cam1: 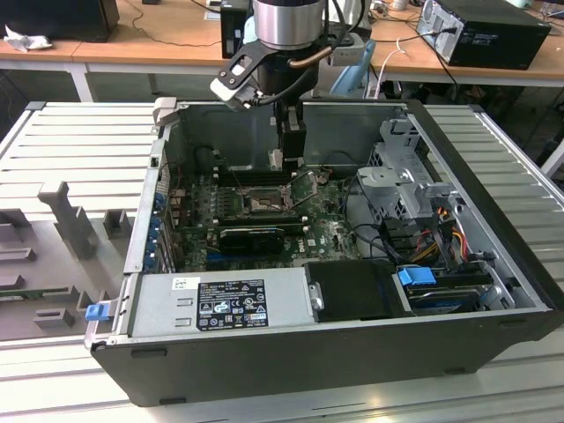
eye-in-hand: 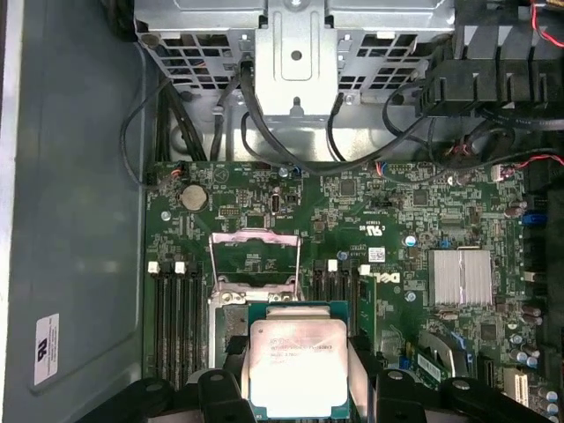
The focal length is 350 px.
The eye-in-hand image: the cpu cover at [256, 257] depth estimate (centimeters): 28
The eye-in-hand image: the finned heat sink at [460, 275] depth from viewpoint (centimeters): 27
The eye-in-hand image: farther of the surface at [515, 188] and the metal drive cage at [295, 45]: surface at [515, 188]
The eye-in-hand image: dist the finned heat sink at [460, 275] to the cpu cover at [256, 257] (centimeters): 16
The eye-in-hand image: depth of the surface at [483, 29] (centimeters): 20
